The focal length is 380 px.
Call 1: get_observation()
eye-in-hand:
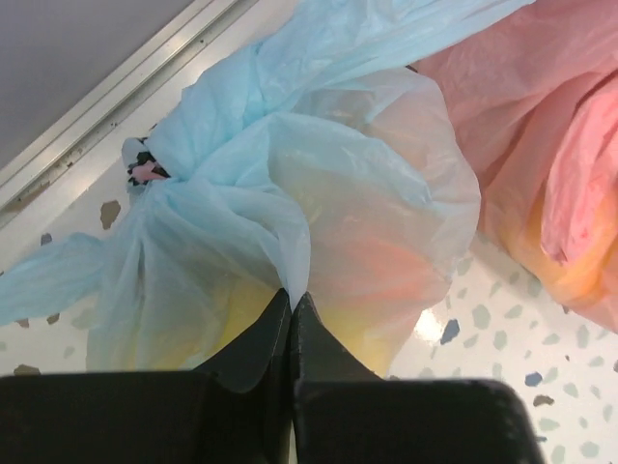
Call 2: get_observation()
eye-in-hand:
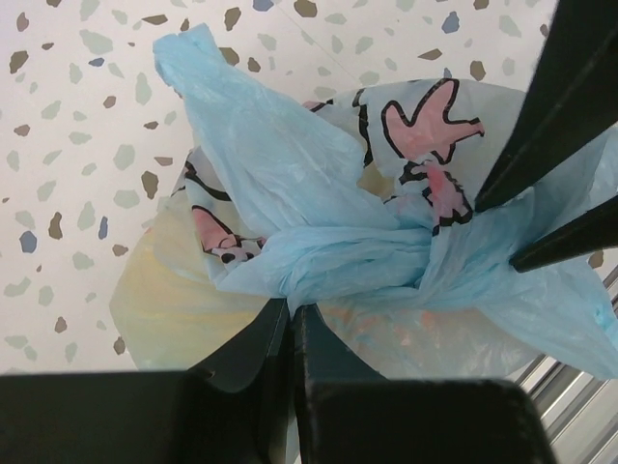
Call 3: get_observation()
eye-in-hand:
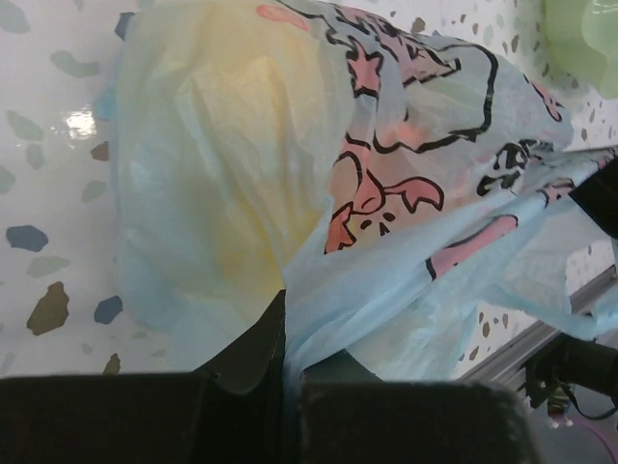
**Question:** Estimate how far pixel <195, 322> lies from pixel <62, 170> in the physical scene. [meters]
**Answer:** 0.105 meters

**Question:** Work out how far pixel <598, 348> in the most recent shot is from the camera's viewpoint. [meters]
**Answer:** 0.495 meters

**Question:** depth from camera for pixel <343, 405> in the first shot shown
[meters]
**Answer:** 0.035 meters

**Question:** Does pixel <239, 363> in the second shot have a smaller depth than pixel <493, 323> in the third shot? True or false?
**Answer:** true

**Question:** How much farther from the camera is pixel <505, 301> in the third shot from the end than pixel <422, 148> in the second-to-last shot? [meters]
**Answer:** 0.125 meters

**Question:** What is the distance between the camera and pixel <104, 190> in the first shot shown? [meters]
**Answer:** 0.239 meters

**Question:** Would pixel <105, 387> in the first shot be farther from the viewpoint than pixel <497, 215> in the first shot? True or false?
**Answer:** false

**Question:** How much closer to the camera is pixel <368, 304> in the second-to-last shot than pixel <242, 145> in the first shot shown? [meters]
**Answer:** 0.060 meters

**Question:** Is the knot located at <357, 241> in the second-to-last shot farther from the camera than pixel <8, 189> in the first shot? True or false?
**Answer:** false

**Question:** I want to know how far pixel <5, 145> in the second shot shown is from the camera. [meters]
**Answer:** 0.270 meters

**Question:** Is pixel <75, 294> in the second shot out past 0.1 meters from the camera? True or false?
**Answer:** true

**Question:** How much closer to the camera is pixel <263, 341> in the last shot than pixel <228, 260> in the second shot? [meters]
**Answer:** 0.064 meters

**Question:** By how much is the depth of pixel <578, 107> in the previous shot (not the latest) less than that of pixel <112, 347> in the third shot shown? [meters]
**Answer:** 0.112 meters

